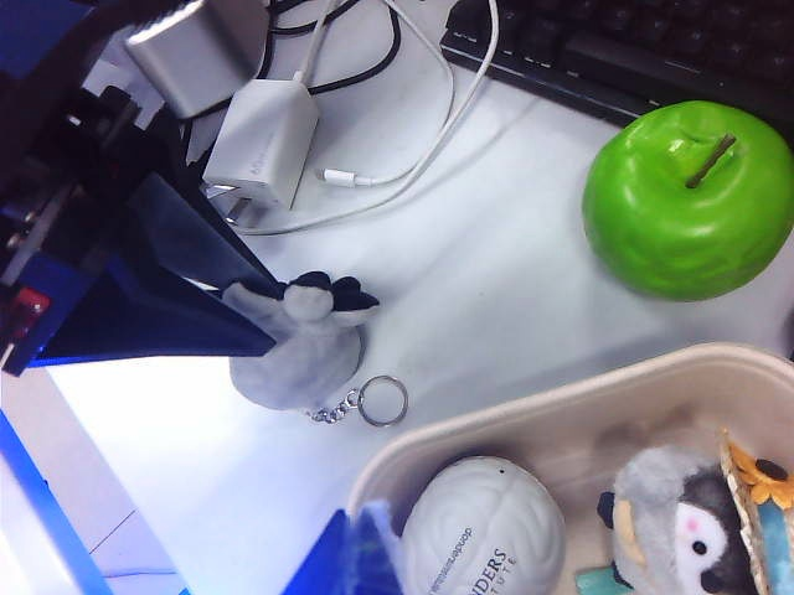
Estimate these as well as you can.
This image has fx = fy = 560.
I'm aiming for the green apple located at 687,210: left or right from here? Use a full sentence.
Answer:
In the photo, the green apple located at 687,210 is found to the right of the gripper.
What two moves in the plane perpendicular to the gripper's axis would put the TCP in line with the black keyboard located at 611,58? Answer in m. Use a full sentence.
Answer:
Aligning the claw with the black keyboard located at 611,58 in the tool frame takes 0.105 m to the right and 0.036 m up.
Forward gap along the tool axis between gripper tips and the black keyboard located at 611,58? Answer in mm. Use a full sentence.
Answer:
The approach depth from the fingertips to the black keyboard located at 611,58 is about 238 mm.
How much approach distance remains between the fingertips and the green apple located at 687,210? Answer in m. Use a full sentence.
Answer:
The gripper's remaining advance to be level with the green apple located at 687,210 is 0.136 m.
